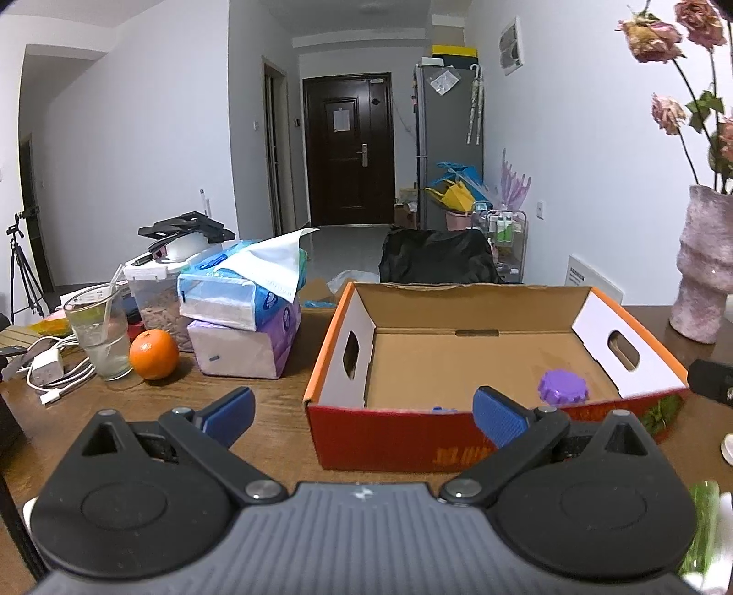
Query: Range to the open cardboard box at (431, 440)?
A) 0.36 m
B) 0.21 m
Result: B) 0.21 m
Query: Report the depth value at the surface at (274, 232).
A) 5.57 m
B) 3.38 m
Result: B) 3.38 m
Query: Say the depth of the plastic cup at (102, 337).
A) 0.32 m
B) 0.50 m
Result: A) 0.32 m
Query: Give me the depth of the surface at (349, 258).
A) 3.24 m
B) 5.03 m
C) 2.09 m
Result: A) 3.24 m
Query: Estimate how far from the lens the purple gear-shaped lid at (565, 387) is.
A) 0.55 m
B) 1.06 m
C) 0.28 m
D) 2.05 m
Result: C) 0.28 m
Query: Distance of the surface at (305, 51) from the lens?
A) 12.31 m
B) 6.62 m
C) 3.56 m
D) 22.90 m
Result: C) 3.56 m
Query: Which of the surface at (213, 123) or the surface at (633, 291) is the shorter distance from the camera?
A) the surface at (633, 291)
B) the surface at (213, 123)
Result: A) the surface at (633, 291)
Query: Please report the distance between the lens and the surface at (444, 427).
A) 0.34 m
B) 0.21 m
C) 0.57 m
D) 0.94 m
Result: B) 0.21 m
